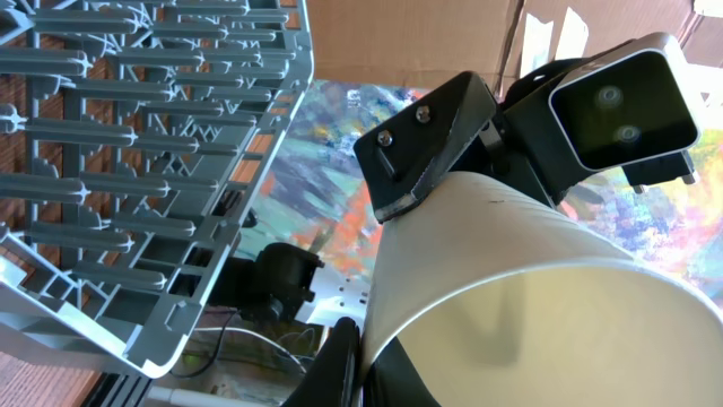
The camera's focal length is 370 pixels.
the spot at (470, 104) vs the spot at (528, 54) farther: spot at (528, 54)
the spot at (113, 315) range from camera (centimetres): 31
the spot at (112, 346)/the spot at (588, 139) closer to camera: spot at (588, 139)
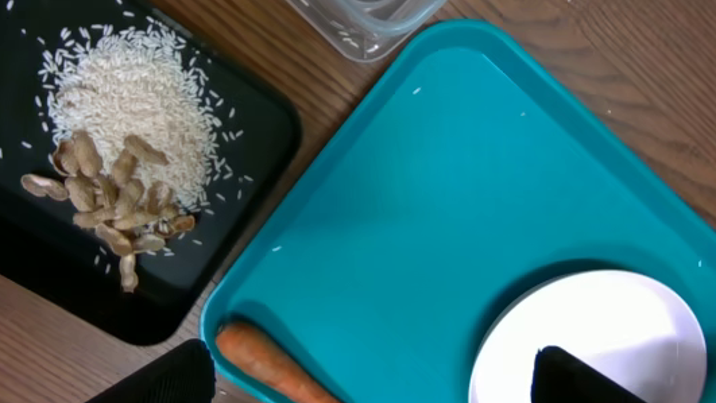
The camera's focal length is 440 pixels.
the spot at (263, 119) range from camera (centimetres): 29
